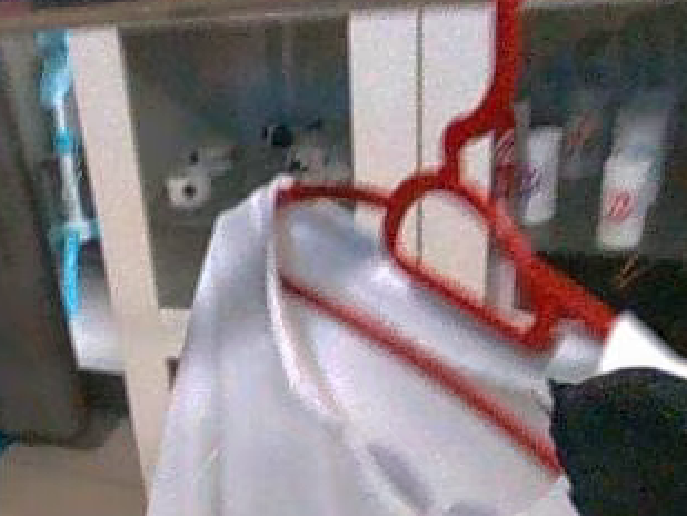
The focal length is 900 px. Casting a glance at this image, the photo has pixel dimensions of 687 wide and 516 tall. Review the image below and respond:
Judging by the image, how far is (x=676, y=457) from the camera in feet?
0.280

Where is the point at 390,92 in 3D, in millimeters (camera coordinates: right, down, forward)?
(37, -140, 798)

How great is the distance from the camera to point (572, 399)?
0.105 metres

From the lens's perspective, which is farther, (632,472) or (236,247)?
(236,247)

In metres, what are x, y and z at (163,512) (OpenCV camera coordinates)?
(-0.097, 0.138, 0.466)

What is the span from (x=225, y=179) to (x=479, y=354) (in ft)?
2.321

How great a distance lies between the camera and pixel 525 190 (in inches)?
33.40

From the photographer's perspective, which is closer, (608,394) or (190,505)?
(608,394)

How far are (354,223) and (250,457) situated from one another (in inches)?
4.97

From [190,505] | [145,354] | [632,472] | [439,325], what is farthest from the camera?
[145,354]

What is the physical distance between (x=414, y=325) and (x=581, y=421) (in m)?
0.218

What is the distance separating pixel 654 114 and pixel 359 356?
558 millimetres

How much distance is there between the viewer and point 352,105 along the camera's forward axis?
2.661 ft

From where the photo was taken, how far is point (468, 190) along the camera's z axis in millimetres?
267

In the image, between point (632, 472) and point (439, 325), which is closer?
point (632, 472)

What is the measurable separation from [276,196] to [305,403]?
0.080m

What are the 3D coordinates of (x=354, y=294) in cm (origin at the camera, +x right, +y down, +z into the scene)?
(0.3, 1.4, 33.2)

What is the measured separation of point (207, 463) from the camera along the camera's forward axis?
17.12 inches

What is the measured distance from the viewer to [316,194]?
33.5cm

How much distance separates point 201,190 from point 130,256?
10.3cm

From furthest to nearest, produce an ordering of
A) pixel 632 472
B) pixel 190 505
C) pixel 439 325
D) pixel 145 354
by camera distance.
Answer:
pixel 145 354 > pixel 190 505 > pixel 439 325 > pixel 632 472

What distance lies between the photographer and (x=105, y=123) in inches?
34.89

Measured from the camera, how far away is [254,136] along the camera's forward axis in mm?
1012
